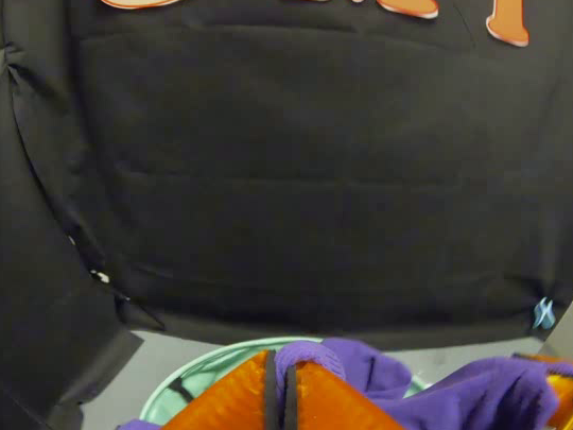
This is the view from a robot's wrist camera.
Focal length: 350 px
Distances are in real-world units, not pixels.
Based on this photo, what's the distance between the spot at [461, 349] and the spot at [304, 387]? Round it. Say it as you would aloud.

one hundred seven centimetres

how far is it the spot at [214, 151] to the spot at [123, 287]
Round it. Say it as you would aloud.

fifty-five centimetres

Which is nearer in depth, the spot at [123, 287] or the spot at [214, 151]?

the spot at [214, 151]

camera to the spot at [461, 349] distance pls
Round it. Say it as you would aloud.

ninety-two centimetres

